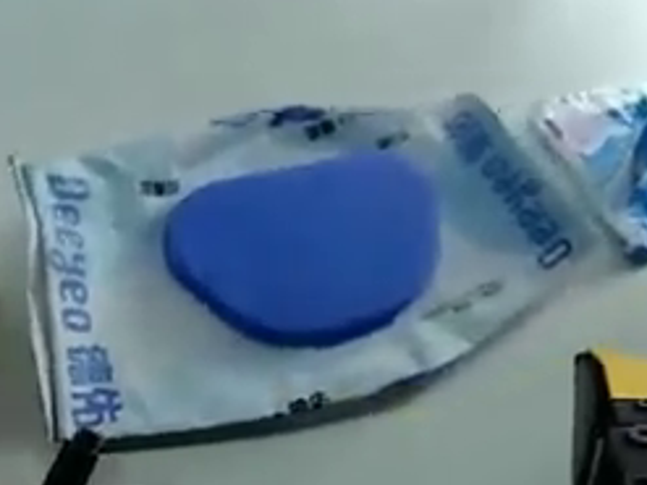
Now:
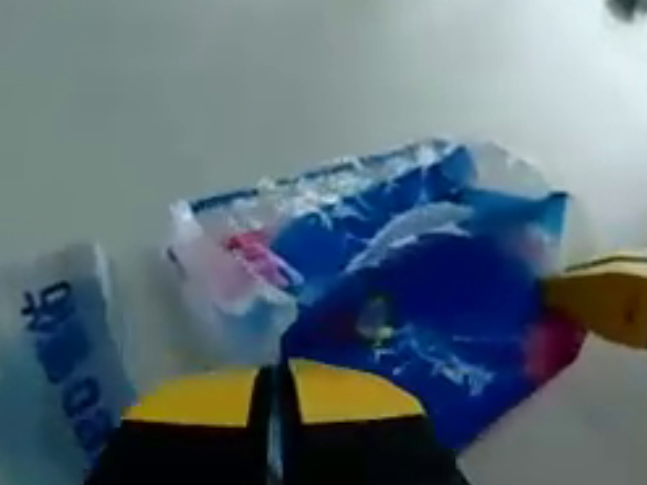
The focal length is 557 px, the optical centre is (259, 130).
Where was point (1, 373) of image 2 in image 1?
[441, 163]
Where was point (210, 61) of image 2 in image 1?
[490, 2]
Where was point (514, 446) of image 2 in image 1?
out of view
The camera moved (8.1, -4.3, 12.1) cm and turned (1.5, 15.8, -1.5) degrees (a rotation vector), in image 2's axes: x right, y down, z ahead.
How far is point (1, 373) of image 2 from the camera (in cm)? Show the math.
In image 1: (441, 163)
Lens distortion: too large to triangulate
Depth by eye ≈ 12.7 cm
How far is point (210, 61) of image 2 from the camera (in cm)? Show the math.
In image 1: (490, 2)
Lens distortion: too large to triangulate
Depth by eye ≈ 26.5 cm
